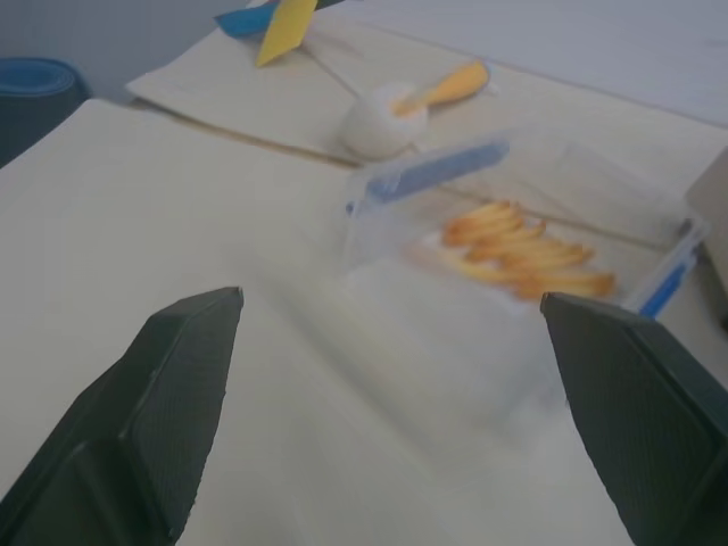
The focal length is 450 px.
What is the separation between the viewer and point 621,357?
0.238 ft

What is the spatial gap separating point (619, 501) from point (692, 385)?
0.02 m

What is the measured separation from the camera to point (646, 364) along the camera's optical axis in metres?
0.07

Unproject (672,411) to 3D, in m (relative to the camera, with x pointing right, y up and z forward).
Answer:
(0.043, -0.019, 0.062)

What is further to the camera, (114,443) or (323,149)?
(323,149)

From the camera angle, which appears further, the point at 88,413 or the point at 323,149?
the point at 323,149

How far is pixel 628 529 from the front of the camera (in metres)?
0.07

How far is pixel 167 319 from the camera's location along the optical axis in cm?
7.3

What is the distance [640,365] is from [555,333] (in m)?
0.03

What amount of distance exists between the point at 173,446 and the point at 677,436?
0.236ft

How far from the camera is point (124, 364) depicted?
0.07 meters

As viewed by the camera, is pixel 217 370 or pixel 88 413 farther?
pixel 217 370

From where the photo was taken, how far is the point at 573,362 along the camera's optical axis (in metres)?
0.09

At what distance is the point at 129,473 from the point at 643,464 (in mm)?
74

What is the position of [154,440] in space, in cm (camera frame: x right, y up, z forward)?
(-2.9, -2.3, 6.1)

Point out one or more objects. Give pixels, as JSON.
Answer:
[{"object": "container", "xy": [523, 243]}]

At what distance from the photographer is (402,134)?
0.31 m

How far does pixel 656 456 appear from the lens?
0.211 ft
